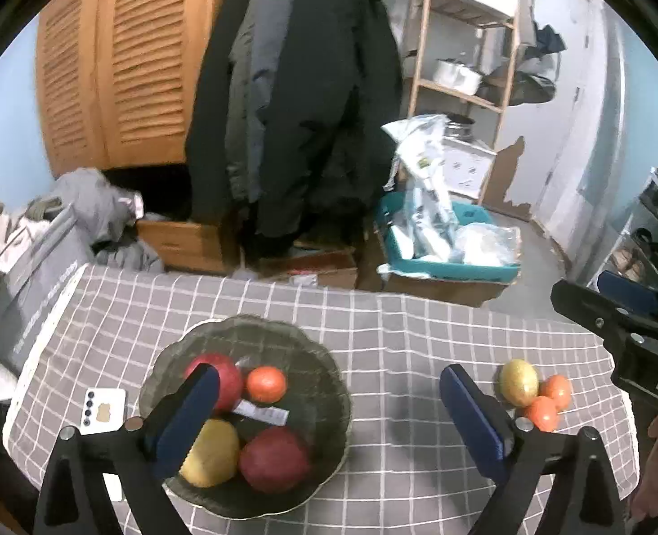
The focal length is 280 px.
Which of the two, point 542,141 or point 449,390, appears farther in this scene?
point 542,141

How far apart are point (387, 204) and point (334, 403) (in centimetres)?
53.7

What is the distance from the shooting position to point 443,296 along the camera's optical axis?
62.0 cm

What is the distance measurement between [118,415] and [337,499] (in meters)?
0.287

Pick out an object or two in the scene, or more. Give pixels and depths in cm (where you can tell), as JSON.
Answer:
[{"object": "white phone", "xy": [103, 403]}, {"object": "yellow fruit", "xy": [517, 382], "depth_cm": 29.1}, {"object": "teal bin", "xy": [448, 268], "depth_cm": 55.7}, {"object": "dark glass bowl", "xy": [249, 321]}, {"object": "grey bag", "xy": [38, 270]}, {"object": "paper label", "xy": [262, 412], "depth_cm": 29.1}]

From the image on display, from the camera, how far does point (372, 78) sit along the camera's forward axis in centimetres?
48.0

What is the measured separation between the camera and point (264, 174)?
0.531 m

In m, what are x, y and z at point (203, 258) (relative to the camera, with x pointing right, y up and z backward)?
(-0.414, 0.034, -0.843)

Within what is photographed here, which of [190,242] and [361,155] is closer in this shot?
[361,155]

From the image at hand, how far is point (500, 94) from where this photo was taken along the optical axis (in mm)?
607

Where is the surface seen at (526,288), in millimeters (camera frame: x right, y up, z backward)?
(957, -85, -1087)

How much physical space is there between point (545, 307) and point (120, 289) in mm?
1537

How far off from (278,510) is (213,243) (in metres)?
0.761

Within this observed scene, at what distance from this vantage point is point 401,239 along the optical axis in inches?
25.28

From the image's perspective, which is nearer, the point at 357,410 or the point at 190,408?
the point at 190,408

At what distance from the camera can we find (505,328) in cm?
40.0

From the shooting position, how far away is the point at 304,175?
56.2 cm

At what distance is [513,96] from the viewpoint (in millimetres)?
625
